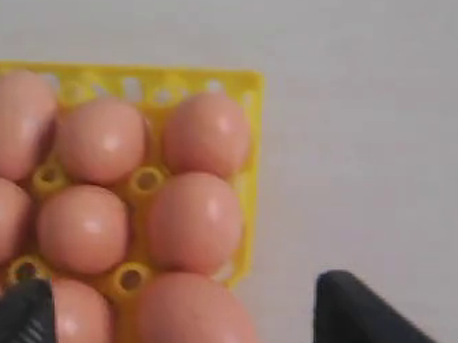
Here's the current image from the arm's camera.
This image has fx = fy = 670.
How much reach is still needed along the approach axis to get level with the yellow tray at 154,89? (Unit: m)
~0.238 m
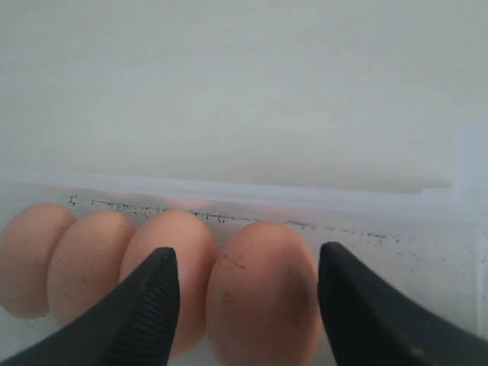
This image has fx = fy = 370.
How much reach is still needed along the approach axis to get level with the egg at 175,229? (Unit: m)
~0.029 m
